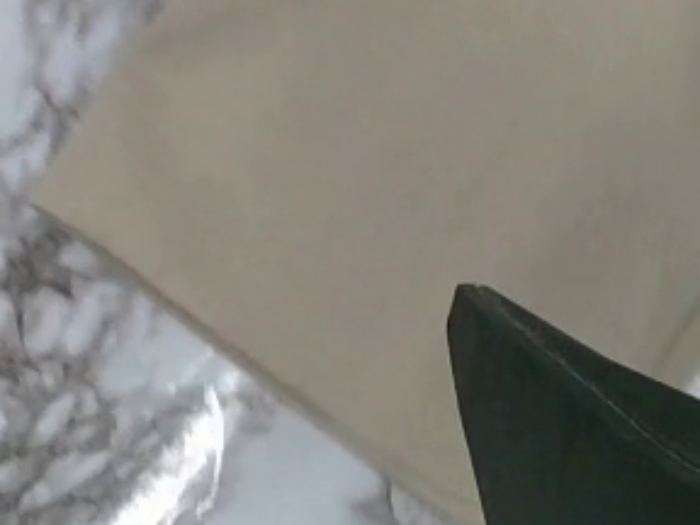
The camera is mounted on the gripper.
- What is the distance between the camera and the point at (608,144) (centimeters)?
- About 38.2 cm from the camera.
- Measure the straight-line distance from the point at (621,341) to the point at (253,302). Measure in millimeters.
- That's roughly 138 mm.
